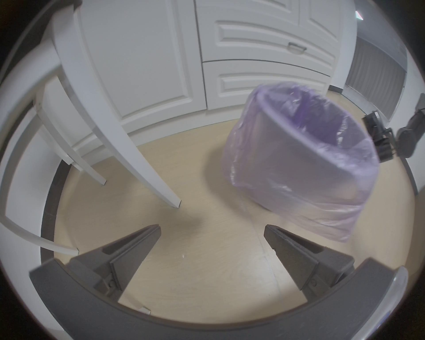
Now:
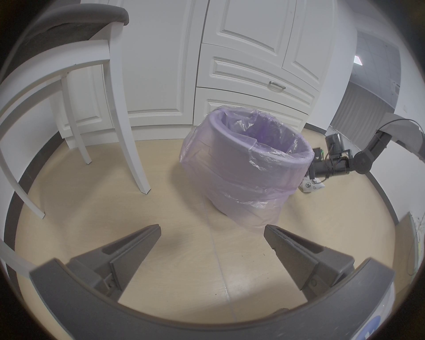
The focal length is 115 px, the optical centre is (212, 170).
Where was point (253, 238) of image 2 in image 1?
[300, 234]
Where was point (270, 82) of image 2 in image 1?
[289, 43]
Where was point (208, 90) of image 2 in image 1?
[218, 64]
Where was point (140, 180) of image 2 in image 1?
[169, 198]
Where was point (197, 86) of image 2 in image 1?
[204, 61]
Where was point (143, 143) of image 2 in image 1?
[156, 144]
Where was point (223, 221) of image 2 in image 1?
[269, 222]
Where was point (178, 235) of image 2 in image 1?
[225, 247]
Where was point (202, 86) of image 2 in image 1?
[210, 60]
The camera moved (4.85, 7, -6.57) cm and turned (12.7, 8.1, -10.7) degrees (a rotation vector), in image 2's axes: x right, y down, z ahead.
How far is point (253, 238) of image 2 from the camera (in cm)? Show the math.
Match in image 1: (300, 234)
Lens distortion: too large to triangulate
Estimated depth ≈ 27.9 cm
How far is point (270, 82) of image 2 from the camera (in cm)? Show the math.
Match in image 1: (289, 43)
Lens distortion: too large to triangulate
Estimated depth ≈ 43.7 cm
